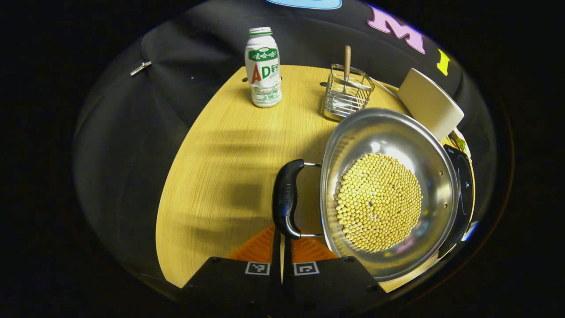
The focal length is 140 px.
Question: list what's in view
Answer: table, white bottle, metal pot with yellowish round pieces, wire basket, beige panel, gripper

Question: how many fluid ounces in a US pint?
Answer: 16 fl oz

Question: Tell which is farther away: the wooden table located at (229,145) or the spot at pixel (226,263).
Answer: the wooden table located at (229,145)

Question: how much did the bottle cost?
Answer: can't tell from a photo

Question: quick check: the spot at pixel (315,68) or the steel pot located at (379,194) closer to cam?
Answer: the steel pot located at (379,194)

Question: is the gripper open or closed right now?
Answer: It looks closed, with the two fingers nearly together.

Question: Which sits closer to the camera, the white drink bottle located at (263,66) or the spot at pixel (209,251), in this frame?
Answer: the spot at pixel (209,251)

